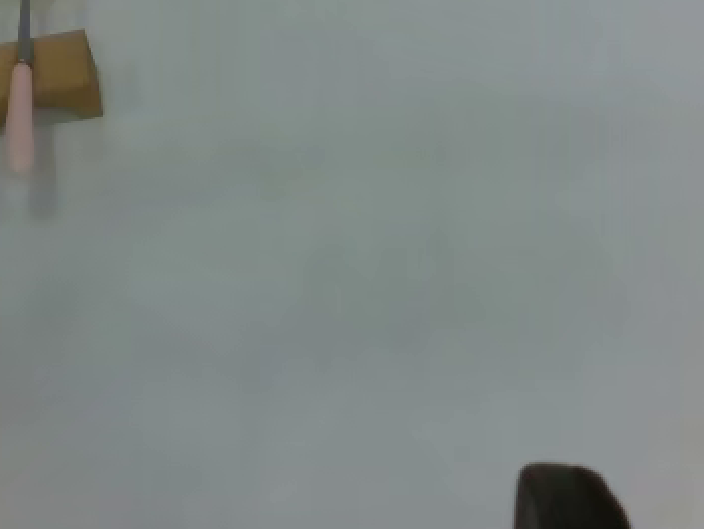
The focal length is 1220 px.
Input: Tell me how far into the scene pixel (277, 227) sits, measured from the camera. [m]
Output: Somewhere near 0.545 m.
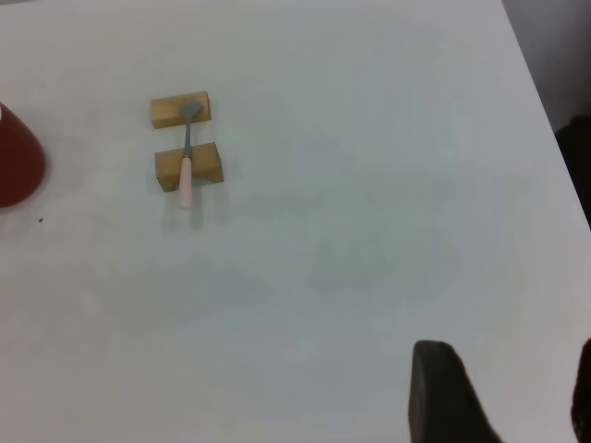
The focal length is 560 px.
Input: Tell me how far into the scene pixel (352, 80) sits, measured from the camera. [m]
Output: Somewhere near 0.637 m.
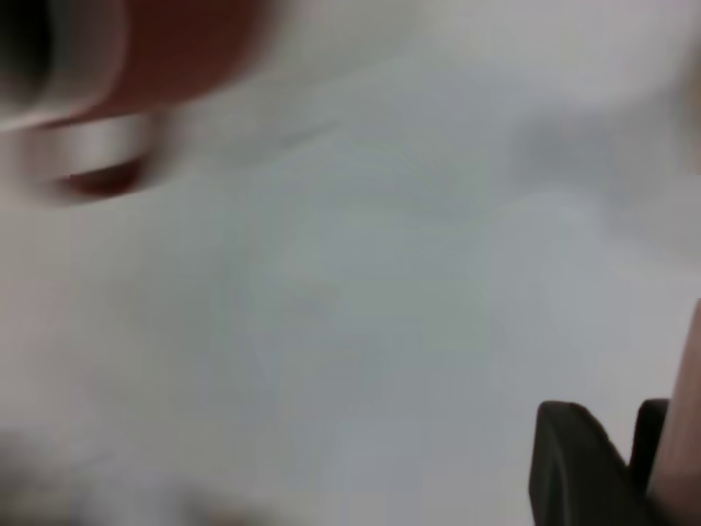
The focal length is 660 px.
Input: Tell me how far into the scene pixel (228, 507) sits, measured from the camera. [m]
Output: Somewhere near 0.407 m.
